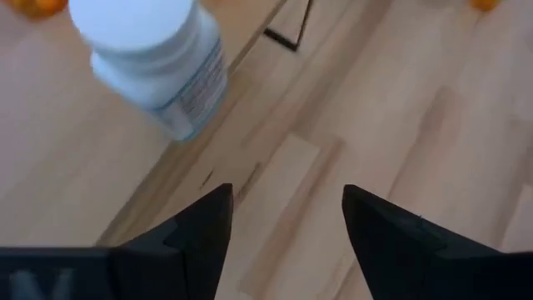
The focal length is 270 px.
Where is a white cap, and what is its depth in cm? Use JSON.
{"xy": [127, 26], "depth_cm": 8.3}
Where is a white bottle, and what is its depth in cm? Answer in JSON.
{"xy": [152, 37], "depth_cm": 8.4}
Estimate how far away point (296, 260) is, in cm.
28.8
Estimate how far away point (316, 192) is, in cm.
30.6
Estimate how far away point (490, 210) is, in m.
0.31
